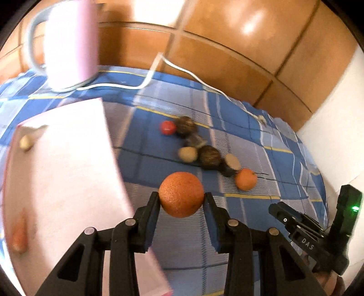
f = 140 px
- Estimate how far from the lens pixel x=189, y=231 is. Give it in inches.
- 6.4 in from the camera.
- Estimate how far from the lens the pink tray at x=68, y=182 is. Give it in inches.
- 5.4 in from the camera.
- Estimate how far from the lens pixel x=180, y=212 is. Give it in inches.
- 4.0 in from the camera.
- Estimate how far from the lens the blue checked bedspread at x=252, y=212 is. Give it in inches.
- 8.3 in from the camera.
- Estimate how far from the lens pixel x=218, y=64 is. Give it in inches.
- 14.7 in from the camera.
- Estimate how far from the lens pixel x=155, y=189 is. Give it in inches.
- 7.1 in from the camera.
